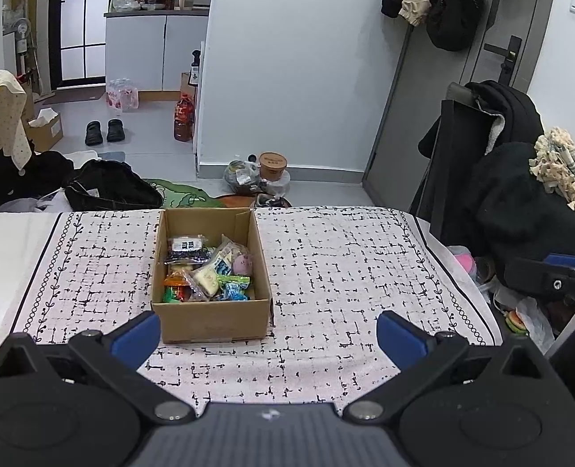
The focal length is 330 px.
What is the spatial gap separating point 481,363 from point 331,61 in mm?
1559

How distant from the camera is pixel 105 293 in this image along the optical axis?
0.471 metres

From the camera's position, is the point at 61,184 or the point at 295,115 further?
the point at 295,115

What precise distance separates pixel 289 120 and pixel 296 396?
1381mm

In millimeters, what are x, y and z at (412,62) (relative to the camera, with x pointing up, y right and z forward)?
(808, 603, 1342)

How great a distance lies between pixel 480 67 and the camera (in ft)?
3.155

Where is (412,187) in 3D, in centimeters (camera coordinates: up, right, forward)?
(21.1, 57.7, 144.5)

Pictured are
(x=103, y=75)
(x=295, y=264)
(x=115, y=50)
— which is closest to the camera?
(x=295, y=264)

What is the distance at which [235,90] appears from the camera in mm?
1402

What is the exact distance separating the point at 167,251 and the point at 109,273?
11.1 cm

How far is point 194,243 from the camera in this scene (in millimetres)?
520

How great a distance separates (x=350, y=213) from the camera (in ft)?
2.429

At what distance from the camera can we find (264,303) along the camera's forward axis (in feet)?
1.338

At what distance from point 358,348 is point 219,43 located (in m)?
1.314

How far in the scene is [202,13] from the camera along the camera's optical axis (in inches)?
79.18

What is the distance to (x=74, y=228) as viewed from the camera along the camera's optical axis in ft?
1.848

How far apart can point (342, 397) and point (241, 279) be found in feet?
0.741

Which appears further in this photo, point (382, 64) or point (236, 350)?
point (382, 64)

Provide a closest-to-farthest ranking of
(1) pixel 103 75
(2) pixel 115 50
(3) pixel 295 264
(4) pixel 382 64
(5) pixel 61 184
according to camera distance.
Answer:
(3) pixel 295 264, (5) pixel 61 184, (4) pixel 382 64, (2) pixel 115 50, (1) pixel 103 75

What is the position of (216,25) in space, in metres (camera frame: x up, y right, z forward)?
(0.885, -0.291, 1.183)

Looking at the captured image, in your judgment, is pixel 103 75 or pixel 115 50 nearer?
pixel 115 50

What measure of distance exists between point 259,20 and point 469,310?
4.341 feet

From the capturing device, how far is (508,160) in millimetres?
582
